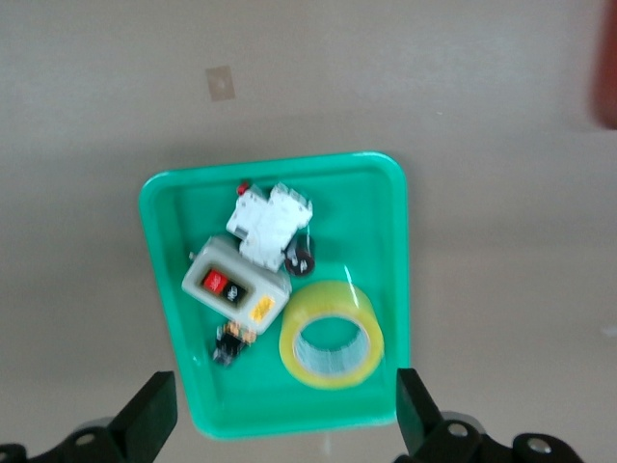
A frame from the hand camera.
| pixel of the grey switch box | (236, 285) |
